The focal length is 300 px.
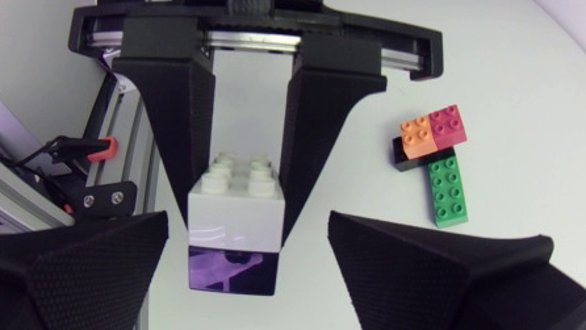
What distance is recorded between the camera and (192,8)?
0.090 meters

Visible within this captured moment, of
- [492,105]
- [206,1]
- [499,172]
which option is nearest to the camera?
[206,1]

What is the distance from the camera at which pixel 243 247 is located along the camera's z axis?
0.321 ft

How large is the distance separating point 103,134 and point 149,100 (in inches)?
11.75

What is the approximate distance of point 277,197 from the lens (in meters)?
0.098

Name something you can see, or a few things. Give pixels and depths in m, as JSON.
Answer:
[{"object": "white brick", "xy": [235, 212], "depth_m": 0.095}]

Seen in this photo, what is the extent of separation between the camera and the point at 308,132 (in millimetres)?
102

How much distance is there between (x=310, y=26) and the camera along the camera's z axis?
9.7cm

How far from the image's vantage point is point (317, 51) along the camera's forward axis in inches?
3.81

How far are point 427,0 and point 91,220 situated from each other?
655mm

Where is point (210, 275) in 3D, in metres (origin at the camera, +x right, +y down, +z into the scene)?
(-0.028, 0.040, 0.099)

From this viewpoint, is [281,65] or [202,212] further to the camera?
[281,65]

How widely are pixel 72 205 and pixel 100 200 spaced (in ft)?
0.135

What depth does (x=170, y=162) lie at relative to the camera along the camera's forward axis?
0.104 metres

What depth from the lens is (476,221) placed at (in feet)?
0.865

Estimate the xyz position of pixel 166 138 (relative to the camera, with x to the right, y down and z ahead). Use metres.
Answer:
(-0.045, -0.009, 0.100)

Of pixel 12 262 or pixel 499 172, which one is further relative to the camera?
pixel 499 172

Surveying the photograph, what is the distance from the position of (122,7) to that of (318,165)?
0.331ft
